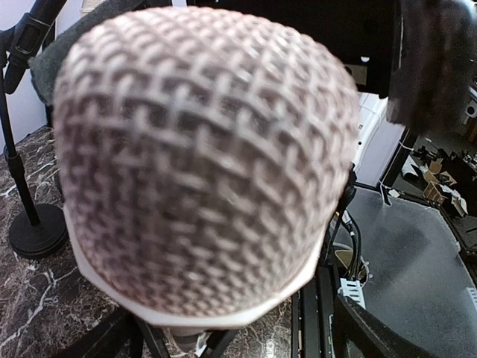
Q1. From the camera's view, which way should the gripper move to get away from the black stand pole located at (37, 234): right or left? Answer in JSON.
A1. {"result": "right"}

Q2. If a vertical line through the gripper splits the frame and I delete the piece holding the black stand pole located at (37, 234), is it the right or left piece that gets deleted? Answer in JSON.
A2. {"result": "left"}

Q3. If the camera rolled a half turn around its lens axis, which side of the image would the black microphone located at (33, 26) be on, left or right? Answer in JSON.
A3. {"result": "right"}

